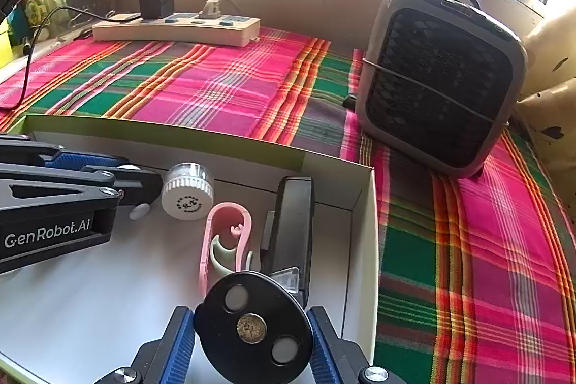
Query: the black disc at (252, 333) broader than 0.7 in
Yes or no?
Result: yes
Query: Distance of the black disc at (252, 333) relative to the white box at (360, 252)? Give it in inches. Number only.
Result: 2.7
